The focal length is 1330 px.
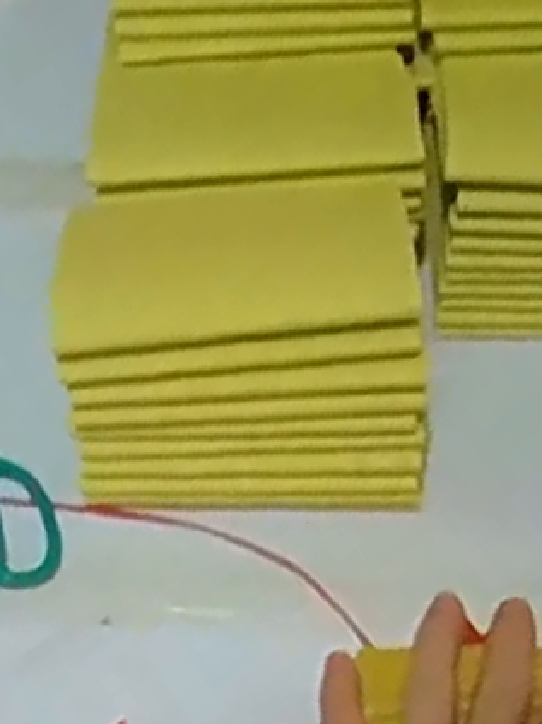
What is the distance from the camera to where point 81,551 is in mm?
623

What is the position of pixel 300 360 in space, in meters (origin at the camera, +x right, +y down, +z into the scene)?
(0.013, 0.000, 0.582)

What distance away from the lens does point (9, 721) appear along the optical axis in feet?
1.884

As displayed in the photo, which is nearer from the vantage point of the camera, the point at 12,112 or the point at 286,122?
the point at 286,122

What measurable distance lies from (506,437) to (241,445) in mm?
163

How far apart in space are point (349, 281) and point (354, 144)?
0.384ft

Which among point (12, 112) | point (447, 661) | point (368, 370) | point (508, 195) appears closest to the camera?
point (447, 661)

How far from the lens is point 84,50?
851 millimetres

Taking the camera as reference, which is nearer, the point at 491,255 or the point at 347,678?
the point at 347,678

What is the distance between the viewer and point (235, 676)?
0.573 metres

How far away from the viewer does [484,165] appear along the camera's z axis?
2.217 feet

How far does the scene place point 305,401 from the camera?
595mm

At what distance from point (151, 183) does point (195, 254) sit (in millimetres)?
58

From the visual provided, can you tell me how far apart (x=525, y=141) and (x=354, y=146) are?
0.286ft

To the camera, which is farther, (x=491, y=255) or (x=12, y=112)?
(x=12, y=112)

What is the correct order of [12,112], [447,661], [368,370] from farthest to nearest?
[12,112]
[368,370]
[447,661]

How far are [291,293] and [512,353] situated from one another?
0.531 feet

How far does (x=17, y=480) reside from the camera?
651 millimetres

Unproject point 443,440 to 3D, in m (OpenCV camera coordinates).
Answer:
(0.090, 0.041, 0.694)

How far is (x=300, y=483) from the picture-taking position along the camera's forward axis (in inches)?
24.53

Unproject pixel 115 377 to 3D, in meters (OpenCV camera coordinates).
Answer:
(-0.069, 0.007, 0.588)

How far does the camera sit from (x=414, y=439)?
60.5 centimetres

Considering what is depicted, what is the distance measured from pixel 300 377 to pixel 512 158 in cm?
17.7
